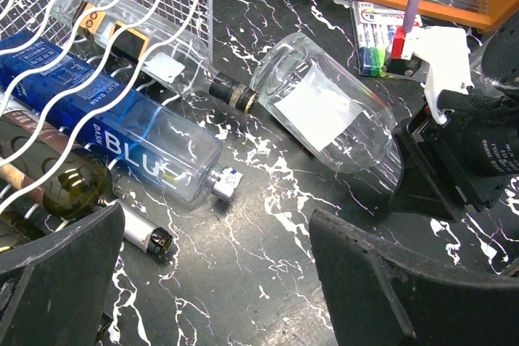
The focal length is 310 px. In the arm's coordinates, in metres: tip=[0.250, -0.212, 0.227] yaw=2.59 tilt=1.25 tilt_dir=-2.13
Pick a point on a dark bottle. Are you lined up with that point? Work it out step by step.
Dark bottle: pixel (14, 233)
Spot straight below the gripper: (208, 261)
Offset right in the picture: about -0.183 m
Offset up in the picture: about 0.017 m
Picture right, in the arm's axes = (cos(yaw), sin(yaw)) = (cos(2.59), sin(2.59)) = (-0.852, 0.524)
Picture up, in the arm's axes = (-sin(yaw), cos(yaw)) = (-0.524, -0.852)
Move = offset right * picture right + offset up * picture up = -0.183 * (-0.852, 0.524) + 0.017 * (-0.524, -0.852) = (0.147, -0.110) m
Goal = tip + move = (0.250, -0.212) + (0.147, -0.110) = (0.397, -0.322) m
Distance to move = sqrt(0.147^2 + (-0.110)^2) = 0.184 m
Lined up (within 0.02 m)? 0.184 >= 0.02, so no
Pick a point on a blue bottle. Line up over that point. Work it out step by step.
Blue bottle: pixel (167, 149)
Spot straight below the gripper: (208, 261)
Offset right in the picture: about -0.043 m
Offset up in the picture: about 0.100 m
Picture right, in the arm's axes = (cos(yaw), sin(yaw)) = (cos(2.59), sin(2.59)) = (-0.852, 0.524)
Picture up, in the arm's axes = (-sin(yaw), cos(yaw)) = (-0.524, -0.852)
Move = offset right * picture right + offset up * picture up = -0.043 * (-0.852, 0.524) + 0.100 * (-0.524, -0.852) = (-0.016, -0.108) m
Goal = tip + move = (0.250, -0.212) + (-0.016, -0.108) = (0.234, -0.320) m
Distance to move = sqrt((-0.016)^2 + (-0.108)^2) = 0.109 m
Already lined up (within 0.02 m)? 0.109 >= 0.02, so no
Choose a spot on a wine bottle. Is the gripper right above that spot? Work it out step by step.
Wine bottle: pixel (174, 70)
Spot straight below the gripper: (208, 261)
Offset right in the picture: about -0.045 m
Offset up in the picture: about 0.212 m
Picture right, in the arm's axes = (cos(yaw), sin(yaw)) = (cos(2.59), sin(2.59)) = (-0.852, 0.524)
Picture up, in the arm's axes = (-sin(yaw), cos(yaw)) = (-0.524, -0.852)
Move = offset right * picture right + offset up * picture up = -0.045 * (-0.852, 0.524) + 0.212 * (-0.524, -0.852) = (-0.073, -0.204) m
Goal = tip + move = (0.250, -0.212) + (-0.073, -0.204) = (0.177, -0.416) m
Distance to move = sqrt((-0.073)^2 + (-0.204)^2) = 0.217 m
Lined up (within 0.02 m)? 0.217 >= 0.02, so no
